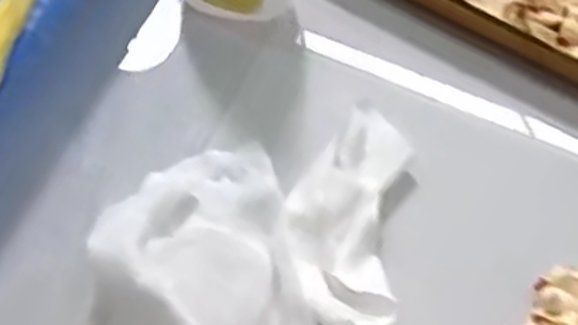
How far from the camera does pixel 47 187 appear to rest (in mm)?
224

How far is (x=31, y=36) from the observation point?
0.704 ft

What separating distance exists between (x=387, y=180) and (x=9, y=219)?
0.100 m

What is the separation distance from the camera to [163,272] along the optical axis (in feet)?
0.652

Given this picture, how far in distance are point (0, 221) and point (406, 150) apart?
0.109 meters

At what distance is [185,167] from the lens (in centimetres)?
23.4

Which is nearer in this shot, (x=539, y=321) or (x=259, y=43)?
(x=539, y=321)

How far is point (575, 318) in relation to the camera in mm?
221

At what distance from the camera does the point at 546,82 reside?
0.269 m

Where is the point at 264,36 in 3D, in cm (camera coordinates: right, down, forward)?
(-0.7, -3.8, 26.0)

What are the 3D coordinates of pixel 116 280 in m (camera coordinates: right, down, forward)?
(-0.040, 0.027, 0.195)

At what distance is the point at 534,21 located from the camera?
0.871 ft

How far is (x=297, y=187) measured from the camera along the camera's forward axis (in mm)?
228

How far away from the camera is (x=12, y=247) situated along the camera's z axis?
214 millimetres

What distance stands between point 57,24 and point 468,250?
0.128 m

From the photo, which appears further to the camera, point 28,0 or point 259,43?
point 259,43

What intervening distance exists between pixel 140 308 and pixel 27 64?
0.228ft

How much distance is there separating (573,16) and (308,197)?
104 mm

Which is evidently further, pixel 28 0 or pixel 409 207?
pixel 409 207

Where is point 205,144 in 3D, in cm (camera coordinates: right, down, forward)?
(-2.4, -0.5, 24.1)

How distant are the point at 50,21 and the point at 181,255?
0.234 ft
